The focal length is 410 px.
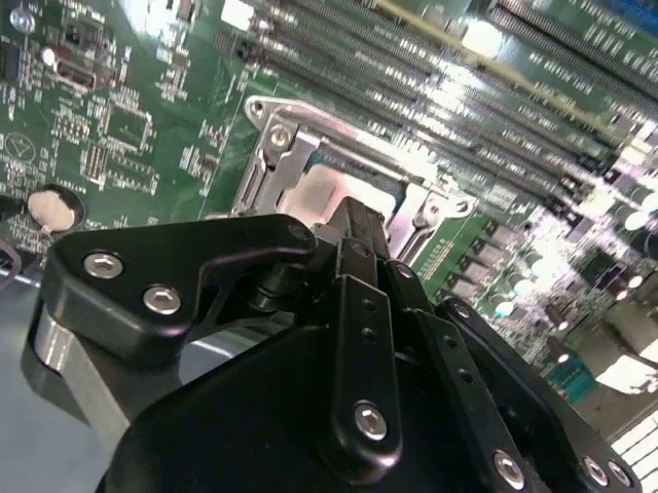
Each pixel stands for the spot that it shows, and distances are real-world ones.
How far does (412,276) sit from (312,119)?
0.074 metres

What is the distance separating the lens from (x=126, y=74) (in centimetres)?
15.5

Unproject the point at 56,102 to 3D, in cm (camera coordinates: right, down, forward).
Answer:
(-10.9, -5.7, 16.1)

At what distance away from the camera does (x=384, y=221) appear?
0.173m

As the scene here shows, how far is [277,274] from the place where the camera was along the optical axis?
109mm

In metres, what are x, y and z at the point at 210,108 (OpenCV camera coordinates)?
(-0.046, -0.054, 0.161)

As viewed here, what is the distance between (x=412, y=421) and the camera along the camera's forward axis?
0.254 feet

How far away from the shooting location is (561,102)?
155 millimetres

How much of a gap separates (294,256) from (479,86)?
101 millimetres

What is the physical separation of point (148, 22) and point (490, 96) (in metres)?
0.130

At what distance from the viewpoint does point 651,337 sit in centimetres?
17.7

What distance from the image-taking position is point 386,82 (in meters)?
0.152

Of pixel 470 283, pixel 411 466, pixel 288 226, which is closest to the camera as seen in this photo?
pixel 411 466

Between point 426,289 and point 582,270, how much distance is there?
74mm

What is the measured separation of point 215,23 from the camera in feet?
0.479

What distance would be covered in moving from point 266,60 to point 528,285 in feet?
0.492

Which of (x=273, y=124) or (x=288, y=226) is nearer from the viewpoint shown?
(x=288, y=226)

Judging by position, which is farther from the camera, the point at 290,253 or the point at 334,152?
the point at 334,152

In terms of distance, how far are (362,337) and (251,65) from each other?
115 mm

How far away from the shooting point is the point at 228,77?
15.5cm

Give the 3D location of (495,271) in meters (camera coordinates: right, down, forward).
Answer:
(0.079, 0.013, 0.192)

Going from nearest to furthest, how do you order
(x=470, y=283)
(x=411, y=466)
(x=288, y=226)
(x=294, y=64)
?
(x=411, y=466) → (x=288, y=226) → (x=294, y=64) → (x=470, y=283)

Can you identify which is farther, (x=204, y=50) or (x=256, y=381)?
(x=204, y=50)
